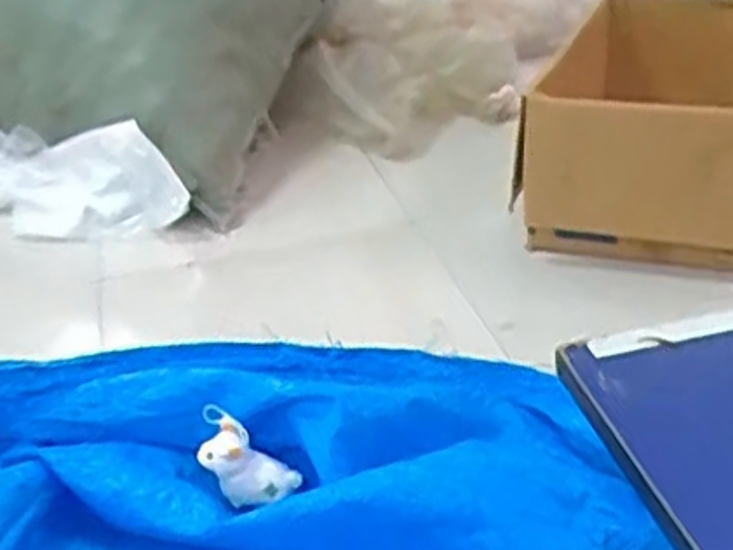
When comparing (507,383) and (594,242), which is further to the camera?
(594,242)

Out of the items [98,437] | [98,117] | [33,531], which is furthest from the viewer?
[98,117]

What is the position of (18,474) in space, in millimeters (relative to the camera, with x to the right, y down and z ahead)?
(-378, 217, 1072)

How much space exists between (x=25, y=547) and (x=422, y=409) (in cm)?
50.9

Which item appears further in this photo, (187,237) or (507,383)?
(187,237)

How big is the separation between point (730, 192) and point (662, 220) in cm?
12.1

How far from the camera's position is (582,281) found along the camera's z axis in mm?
1616

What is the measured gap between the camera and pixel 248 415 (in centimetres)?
118.1

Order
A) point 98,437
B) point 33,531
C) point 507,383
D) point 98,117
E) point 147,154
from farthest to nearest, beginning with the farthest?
point 98,117 > point 147,154 > point 507,383 > point 98,437 > point 33,531

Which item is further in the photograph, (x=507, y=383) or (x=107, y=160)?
(x=107, y=160)

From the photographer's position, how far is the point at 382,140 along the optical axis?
2.26 meters

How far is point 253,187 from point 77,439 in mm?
1138

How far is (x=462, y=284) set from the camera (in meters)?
1.79

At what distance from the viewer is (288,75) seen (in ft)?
8.25

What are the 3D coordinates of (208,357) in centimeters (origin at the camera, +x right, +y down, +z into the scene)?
(-19.6, 10.3, 121.5)

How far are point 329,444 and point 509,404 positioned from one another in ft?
0.89

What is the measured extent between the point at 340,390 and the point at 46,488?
0.35 metres

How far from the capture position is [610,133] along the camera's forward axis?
163.9 cm

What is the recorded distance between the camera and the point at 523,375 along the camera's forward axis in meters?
1.34

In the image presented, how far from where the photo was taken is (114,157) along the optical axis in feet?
5.74

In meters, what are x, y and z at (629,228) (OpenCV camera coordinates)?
(0.462, -0.081, 1.699)

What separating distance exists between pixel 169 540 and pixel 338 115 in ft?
4.84

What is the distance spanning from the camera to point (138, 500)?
1074 millimetres
